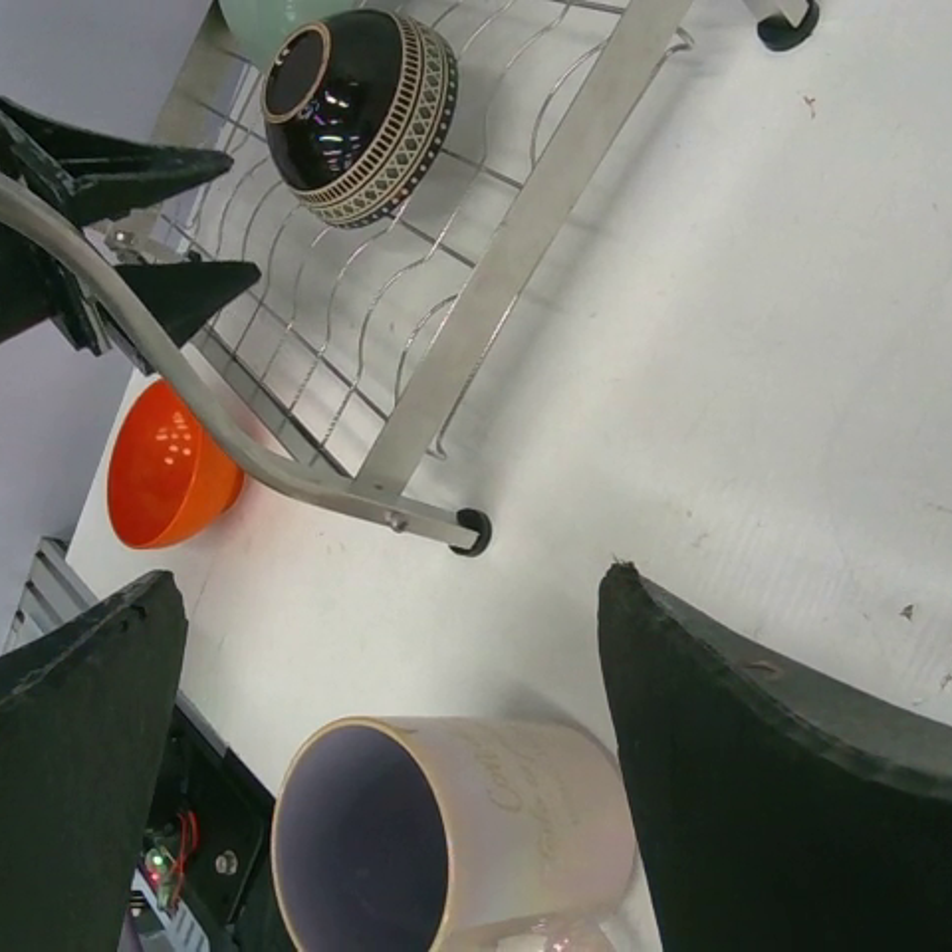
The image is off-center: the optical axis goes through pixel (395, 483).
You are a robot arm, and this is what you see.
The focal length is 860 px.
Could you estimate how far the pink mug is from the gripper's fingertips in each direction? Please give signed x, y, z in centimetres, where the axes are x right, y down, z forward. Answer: 1.7, 8.4, 10.8
